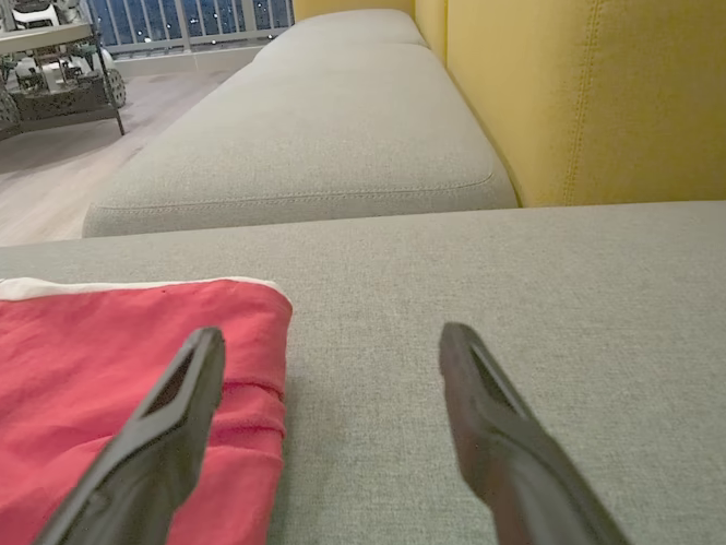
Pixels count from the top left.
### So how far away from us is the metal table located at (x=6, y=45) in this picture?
186.2 cm.

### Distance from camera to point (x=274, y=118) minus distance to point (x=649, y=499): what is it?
61.7 cm more distance.

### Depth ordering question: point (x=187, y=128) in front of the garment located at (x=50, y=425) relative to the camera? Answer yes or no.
no

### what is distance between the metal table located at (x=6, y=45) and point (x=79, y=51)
Estimated: 106.5 cm.

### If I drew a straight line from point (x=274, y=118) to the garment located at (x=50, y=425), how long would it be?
~69.1 cm

